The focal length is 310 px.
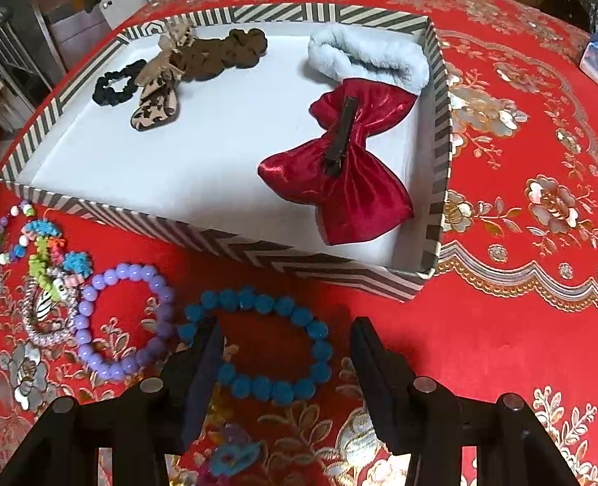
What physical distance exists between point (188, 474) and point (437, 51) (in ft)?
0.946

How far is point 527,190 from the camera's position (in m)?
0.158

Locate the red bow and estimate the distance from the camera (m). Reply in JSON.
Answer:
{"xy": [341, 170], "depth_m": 0.155}

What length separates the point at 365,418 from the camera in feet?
0.386

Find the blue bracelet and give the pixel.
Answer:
(260, 345)

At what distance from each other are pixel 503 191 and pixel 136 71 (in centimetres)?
33.1

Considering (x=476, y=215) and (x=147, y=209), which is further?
(x=147, y=209)

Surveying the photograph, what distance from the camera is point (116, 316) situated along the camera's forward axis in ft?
0.486

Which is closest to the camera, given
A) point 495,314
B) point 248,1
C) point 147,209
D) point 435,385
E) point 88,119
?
point 435,385

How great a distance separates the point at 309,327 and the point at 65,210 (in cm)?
18.2

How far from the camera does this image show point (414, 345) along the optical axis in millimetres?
129

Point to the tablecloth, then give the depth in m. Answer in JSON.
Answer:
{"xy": [531, 342], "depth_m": 0.120}

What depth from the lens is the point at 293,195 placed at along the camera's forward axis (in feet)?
0.533

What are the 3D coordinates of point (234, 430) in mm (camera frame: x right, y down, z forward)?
(-28, 84, 119)

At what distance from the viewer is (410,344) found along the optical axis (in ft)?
0.426

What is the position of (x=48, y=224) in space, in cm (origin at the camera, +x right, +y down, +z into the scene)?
(-17.8, -1.4, 17.0)

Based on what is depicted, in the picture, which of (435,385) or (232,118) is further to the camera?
(232,118)

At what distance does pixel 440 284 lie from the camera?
14.0 centimetres

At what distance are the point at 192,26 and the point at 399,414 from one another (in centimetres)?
35.1

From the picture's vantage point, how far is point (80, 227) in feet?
0.583
